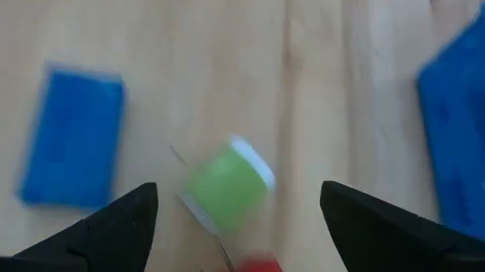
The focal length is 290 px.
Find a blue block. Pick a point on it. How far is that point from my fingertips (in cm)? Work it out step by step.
Where the fingertips would meet: at (238, 191), depth ≈ 11.0 cm
Blue block: at (70, 168), depth ≈ 12.1 cm
Forward = object depth − fingertip depth = 12.1 − 11.0 = 1.1 cm
Right of the fingertips ≈ -6.9 cm
Down from the fingertips ≈ -0.7 cm
Total distance = √(forward² + right² + down²) = √(1.1² + (-6.9)² + (-0.7)²) = 7.0 cm
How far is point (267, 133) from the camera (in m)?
0.171
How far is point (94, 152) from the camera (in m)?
0.125
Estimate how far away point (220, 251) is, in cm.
14.3
